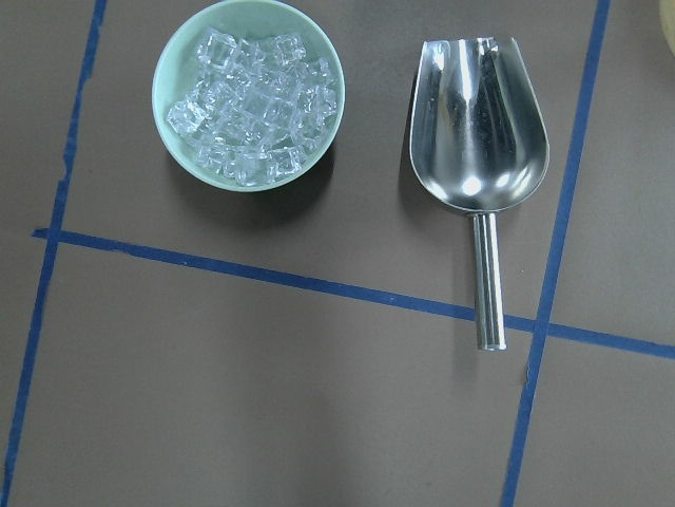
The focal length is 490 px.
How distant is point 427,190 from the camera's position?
348mm

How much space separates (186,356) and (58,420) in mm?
120

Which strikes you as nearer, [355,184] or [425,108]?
[425,108]

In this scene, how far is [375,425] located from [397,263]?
0.130 m

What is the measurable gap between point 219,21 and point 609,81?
0.303 m

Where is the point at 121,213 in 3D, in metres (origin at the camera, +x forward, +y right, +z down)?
(0.401, -0.178, -0.031)

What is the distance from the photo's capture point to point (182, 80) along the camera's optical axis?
36.1cm

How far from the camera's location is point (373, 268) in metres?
0.391

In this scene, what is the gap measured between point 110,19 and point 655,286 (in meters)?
0.490

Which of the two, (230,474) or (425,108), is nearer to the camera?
(425,108)

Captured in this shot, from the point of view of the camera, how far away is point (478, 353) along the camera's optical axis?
38.6 centimetres

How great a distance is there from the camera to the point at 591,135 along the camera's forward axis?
15.14 inches

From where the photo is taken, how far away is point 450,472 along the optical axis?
386 millimetres

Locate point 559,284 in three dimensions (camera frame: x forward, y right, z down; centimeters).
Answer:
(38.4, 17.4, 2.6)

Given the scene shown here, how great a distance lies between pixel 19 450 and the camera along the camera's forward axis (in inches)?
15.82

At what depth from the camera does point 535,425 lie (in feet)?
1.258

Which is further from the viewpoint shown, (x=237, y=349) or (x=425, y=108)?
(x=237, y=349)

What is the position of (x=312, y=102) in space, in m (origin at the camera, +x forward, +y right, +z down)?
(0.357, -0.019, -0.109)

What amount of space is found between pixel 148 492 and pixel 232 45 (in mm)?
358

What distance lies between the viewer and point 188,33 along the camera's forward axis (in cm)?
34.7

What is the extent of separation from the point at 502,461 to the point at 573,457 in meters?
0.055
